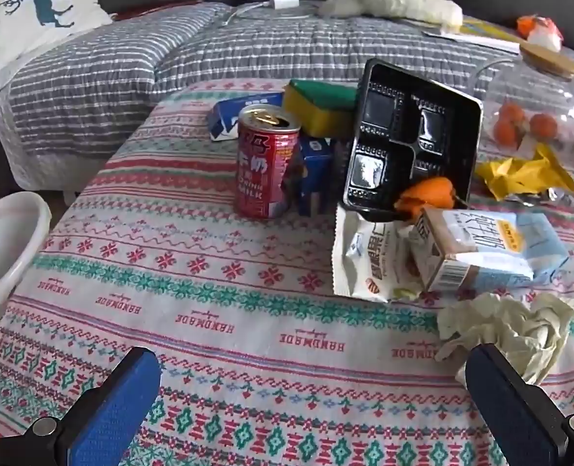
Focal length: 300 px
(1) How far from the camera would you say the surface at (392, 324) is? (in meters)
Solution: Estimated at 0.21 m.
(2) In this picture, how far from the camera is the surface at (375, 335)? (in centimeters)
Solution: About 20 cm.
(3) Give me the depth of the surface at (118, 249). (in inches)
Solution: Somewhere near 10 in.
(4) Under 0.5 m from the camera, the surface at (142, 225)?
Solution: yes
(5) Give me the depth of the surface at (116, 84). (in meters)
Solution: It's roughly 0.54 m from the lens.
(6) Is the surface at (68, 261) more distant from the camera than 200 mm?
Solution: yes
